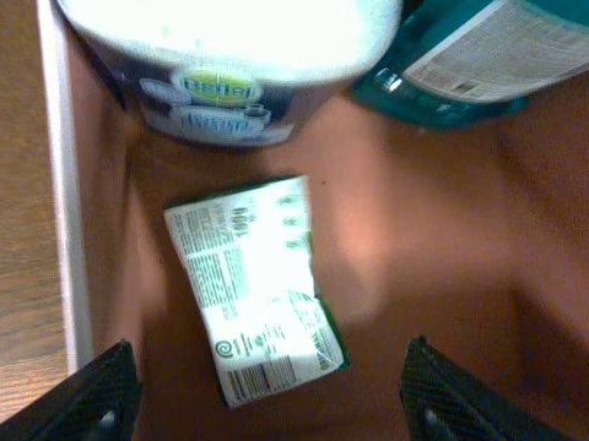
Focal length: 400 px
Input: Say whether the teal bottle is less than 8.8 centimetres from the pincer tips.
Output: no
